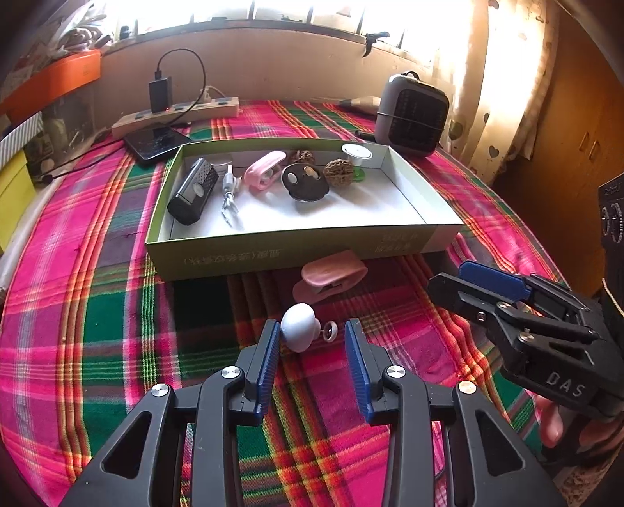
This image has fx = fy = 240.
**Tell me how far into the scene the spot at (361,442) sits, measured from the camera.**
Approximately 9.9 centimeters

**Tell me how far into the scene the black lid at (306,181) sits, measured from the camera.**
Approximately 20.6 centimeters

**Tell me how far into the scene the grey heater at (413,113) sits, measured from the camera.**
Approximately 28.8 centimeters

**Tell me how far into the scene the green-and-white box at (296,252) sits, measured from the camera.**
Approximately 14.9 centimeters

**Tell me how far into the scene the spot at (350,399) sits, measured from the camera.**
Approximately 11.4 centimeters

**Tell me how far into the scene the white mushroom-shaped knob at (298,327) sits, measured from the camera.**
Approximately 11.5 centimeters

